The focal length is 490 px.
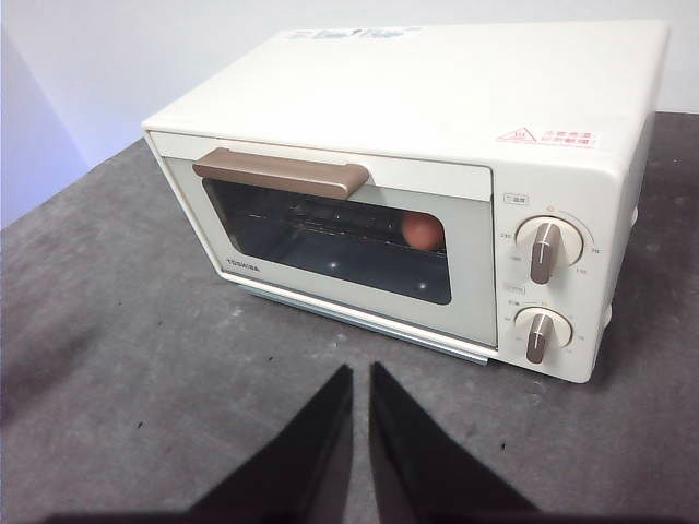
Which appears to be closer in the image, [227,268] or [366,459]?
[366,459]

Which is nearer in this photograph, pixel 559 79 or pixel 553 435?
pixel 559 79

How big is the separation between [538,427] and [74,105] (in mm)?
1242

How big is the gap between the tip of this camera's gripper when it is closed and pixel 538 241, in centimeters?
17.5

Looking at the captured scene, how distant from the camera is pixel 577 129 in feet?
0.878

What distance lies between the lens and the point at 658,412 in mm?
350

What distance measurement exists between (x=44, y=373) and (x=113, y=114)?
2.654ft

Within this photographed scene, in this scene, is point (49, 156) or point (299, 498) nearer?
point (299, 498)

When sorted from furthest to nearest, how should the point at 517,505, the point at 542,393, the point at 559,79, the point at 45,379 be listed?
the point at 45,379, the point at 542,393, the point at 559,79, the point at 517,505

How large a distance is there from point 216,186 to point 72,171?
1.039 m

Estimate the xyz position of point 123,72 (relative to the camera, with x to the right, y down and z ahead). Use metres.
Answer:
(-0.482, -0.387, 1.018)

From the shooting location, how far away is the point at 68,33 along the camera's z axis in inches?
40.08

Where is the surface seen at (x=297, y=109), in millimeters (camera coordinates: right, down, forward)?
(-44, -111, 361)

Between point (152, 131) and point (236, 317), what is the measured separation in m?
0.198

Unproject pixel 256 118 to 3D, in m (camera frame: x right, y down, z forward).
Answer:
(-0.075, -0.105, 0.363)

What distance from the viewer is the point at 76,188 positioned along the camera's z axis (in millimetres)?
804

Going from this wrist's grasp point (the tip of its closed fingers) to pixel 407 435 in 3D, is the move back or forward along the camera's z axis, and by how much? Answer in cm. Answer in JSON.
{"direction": "back", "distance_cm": 3.8}

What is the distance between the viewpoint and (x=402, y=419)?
0.091m

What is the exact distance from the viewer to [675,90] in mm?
615

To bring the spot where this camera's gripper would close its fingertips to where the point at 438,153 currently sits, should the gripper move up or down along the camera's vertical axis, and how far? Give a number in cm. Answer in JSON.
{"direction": "up", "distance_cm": 9.1}

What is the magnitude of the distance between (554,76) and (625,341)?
219mm

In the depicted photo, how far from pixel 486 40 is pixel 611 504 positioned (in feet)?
1.119

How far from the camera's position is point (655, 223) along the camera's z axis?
49.2 centimetres

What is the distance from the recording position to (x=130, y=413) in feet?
1.443

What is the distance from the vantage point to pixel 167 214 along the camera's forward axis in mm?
689

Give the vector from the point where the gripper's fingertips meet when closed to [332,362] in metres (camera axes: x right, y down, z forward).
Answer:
(-0.024, 0.062, 0.316)

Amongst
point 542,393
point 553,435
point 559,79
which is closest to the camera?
point 559,79
